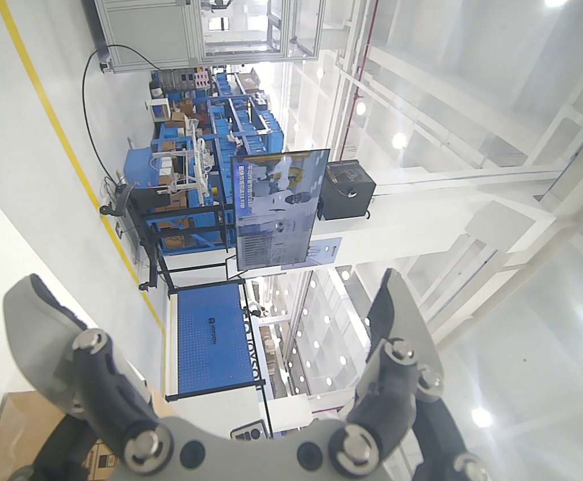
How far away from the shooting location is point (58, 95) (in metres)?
1.479

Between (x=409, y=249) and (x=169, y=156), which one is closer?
(x=169, y=156)

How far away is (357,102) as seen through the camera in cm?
579.6

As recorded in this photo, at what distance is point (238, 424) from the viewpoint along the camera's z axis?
2.641 m

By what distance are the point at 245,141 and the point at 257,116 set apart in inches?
30.49

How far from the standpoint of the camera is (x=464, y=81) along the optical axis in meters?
4.633

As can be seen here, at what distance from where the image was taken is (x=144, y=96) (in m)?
3.871

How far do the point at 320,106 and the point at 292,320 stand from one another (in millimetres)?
4829

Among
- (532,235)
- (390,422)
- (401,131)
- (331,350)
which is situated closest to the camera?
(390,422)

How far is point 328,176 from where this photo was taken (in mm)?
3681

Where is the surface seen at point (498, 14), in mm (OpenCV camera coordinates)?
(2969, -3231, 4166)

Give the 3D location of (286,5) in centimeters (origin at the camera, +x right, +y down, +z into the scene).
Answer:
(-4.6, -221.0, 265.3)

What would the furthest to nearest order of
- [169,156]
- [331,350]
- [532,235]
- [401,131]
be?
[331,350] > [401,131] > [532,235] > [169,156]

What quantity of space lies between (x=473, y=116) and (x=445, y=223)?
1797 millimetres

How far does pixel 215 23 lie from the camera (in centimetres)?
285.9

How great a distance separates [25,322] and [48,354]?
0.012 metres

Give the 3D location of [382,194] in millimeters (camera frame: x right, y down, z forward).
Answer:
(1234, -622, 3975)

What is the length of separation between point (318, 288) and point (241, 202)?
460.9 cm

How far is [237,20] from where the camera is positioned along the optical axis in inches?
122.82

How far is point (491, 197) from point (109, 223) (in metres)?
4.722

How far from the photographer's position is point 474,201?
159.24 inches

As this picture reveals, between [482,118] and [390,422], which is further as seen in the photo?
[482,118]

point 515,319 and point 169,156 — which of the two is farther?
point 515,319
